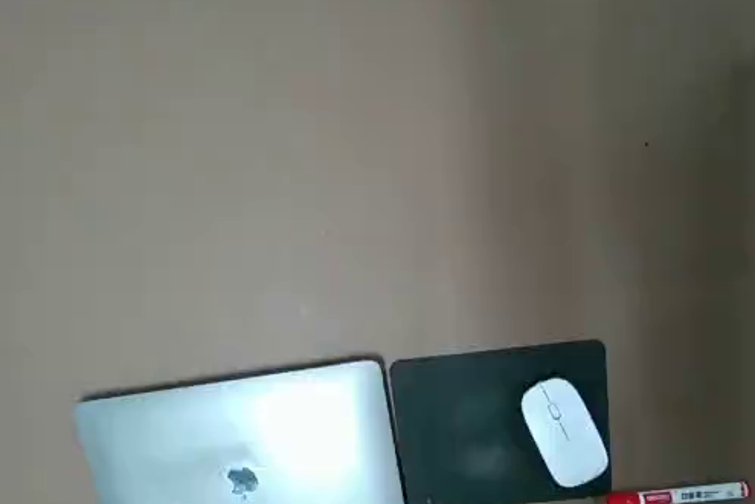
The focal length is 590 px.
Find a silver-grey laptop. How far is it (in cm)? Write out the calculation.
Pixel: (282, 455)
Endpoints: (100, 500), (395, 457)
Apparent span = sqrt((395 - 100)**2 + (500 - 457)**2) = 298 px
Actual span ~ 30.2 cm
Depth = focal length * actual span / apparent span = 590 * 30.2 / 298 = 59.8 cm
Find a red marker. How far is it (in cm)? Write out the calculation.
Pixel: (726, 491)
Endpoints: (606, 502), (749, 490)
Apparent span = sqrt((749 - 606)**2 + (502 - 490)**2) = 144 px
Actual span ~ 14.4 cm
Depth = focal length * actual span / apparent span = 590 * 14.4 / 144 = 59.0 cm
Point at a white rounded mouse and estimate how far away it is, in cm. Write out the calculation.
Pixel: (560, 425)
Endpoints: (539, 382), (588, 480)
Apparent span = sqrt((588 - 539)**2 + (480 - 382)**2) = 110 px
Actual span ~ 11.1 cm
Depth = focal length * actual span / apparent span = 590 * 11.1 / 110 = 59.5 cm
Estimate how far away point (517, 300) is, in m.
0.559
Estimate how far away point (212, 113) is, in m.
0.527
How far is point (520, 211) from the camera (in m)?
0.543
